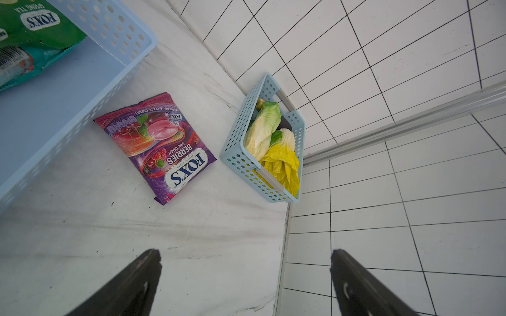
Query: Which side would I find the basket near <236, 157> on relative to my fingers, left or right? Answer in a sentence.
Result: In this image, the basket near <236, 157> sits on the gripper's left.
Query: Suppose you drive the end effector forward by 12 cm. Would you still come up short of the basket near <236, 157>? True or false?
Result: true
